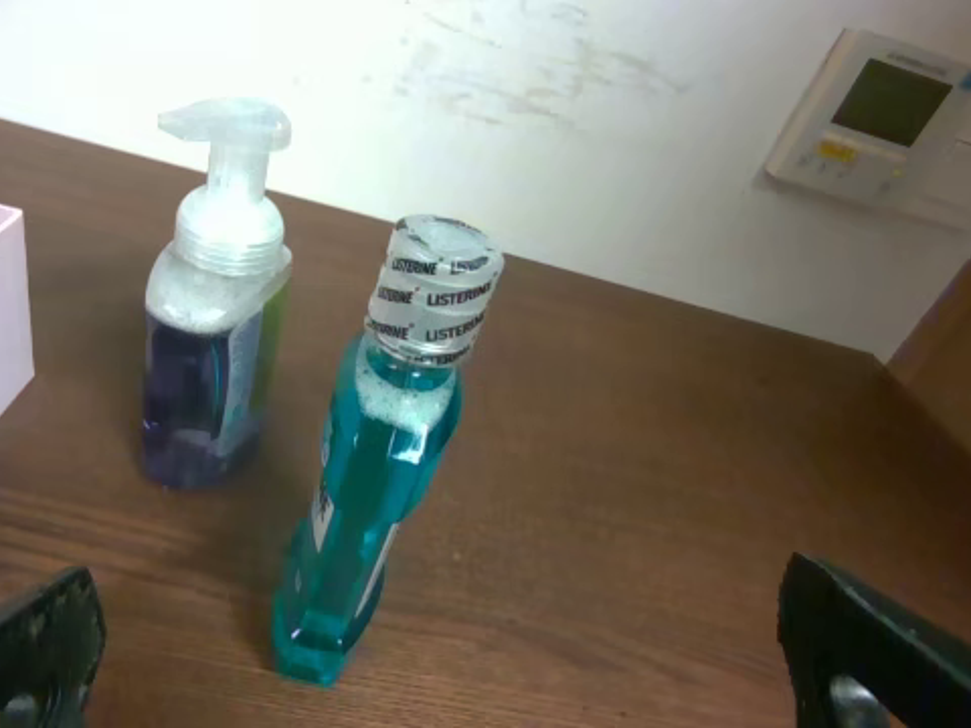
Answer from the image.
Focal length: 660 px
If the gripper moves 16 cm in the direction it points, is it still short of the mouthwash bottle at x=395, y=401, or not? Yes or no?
No
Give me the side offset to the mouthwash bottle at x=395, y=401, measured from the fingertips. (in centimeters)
Left by 0.6 cm
